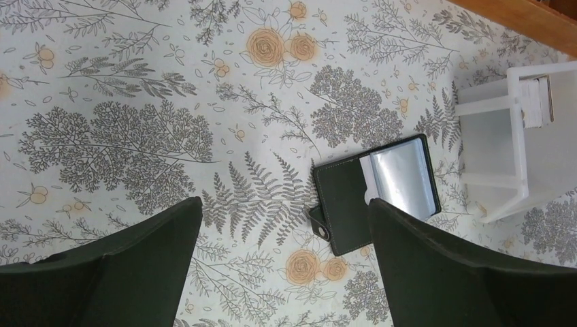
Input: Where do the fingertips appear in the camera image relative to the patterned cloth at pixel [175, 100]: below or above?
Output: below
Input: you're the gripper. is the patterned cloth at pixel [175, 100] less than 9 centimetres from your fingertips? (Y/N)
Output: N
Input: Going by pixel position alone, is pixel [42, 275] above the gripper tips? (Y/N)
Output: N
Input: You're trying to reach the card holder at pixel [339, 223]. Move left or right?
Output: right
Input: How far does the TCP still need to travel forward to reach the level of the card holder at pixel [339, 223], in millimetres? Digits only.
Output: 80
